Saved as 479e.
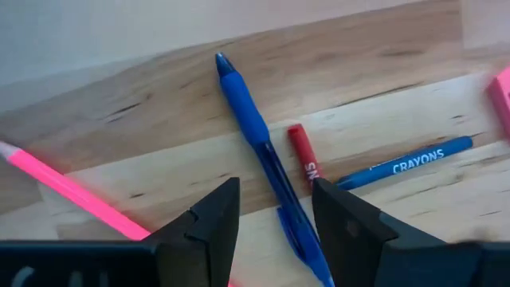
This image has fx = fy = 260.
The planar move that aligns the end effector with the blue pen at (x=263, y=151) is 0.7 centimetres to the left and 0.9 centimetres up.
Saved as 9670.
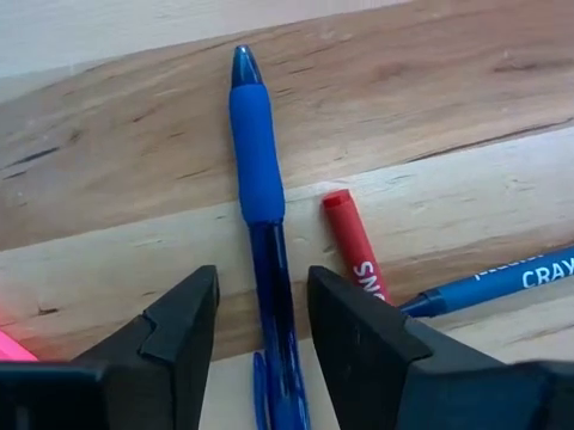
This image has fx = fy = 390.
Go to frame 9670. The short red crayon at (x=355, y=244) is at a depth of 10.5 centimetres.
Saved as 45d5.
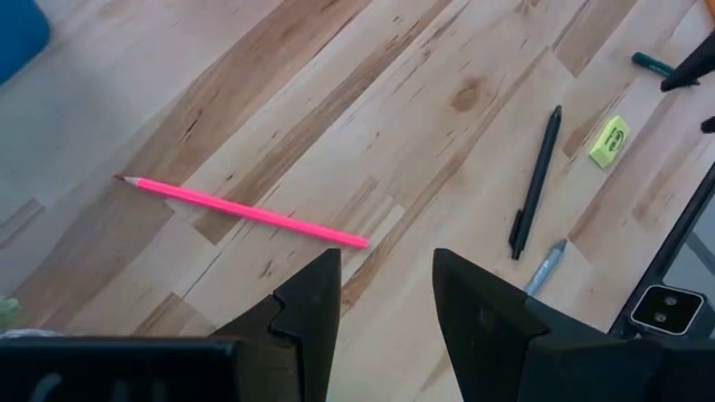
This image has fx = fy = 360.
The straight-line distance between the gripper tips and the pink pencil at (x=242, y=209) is 17.0 centimetres.
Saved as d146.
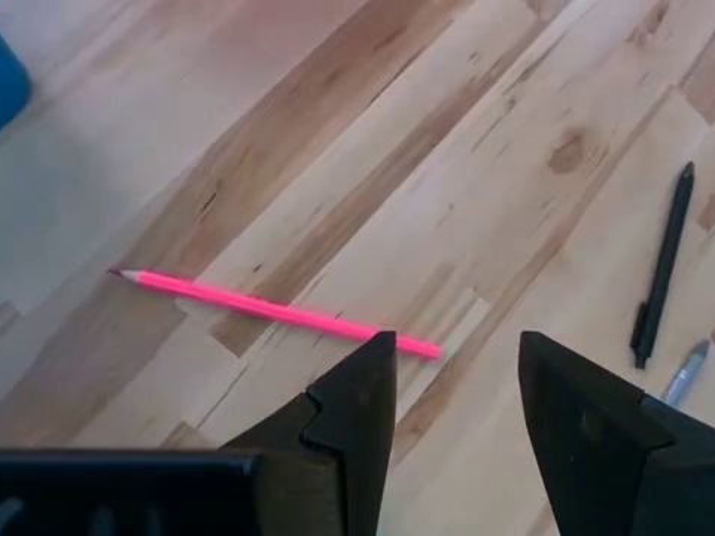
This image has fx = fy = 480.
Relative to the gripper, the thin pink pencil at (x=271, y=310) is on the left.
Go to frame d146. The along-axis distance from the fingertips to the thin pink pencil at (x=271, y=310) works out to 13.6 centimetres.
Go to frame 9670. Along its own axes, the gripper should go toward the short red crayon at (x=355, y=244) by 2.4 centimetres to the right and 1.3 centimetres up.
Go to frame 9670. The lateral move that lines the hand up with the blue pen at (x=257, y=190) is 0.3 centimetres to the left.
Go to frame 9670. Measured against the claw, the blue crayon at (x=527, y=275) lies right.
